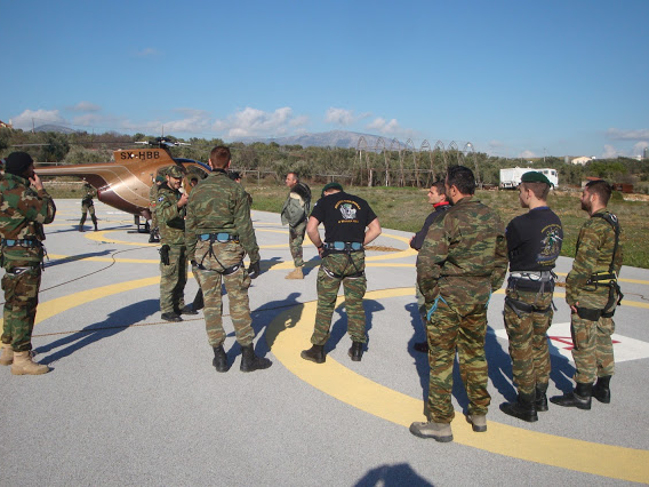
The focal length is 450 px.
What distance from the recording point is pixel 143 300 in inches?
296

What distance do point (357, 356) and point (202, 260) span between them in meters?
2.09

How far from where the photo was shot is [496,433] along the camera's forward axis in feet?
12.5

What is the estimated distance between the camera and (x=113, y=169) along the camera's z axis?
48.4 feet

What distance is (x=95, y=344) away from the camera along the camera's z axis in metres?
5.46

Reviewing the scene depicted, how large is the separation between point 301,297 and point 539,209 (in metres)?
4.70

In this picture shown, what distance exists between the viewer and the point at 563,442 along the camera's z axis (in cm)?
374

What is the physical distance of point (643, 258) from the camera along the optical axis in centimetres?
1283

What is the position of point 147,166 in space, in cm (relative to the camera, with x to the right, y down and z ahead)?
(-602, -263, 1503)

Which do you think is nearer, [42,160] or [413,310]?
[413,310]

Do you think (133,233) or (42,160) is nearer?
(133,233)

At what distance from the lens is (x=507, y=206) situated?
28026 mm

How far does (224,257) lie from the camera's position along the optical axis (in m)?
4.73

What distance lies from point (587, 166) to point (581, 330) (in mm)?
85178

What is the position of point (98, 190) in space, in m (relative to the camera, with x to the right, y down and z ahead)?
(-7.61, -1.79, 14.82)

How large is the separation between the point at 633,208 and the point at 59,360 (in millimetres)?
31836

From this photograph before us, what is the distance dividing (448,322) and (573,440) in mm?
1483

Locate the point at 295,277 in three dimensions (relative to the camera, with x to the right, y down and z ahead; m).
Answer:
(-0.62, 0.71, 9.40)

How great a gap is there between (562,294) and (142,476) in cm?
845

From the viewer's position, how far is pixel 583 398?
431 centimetres

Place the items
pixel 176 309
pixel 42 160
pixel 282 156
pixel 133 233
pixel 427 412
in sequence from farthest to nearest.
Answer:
pixel 282 156 > pixel 42 160 > pixel 133 233 > pixel 176 309 > pixel 427 412

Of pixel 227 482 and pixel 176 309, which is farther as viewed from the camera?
pixel 176 309

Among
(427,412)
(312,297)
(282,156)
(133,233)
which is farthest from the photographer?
(282,156)
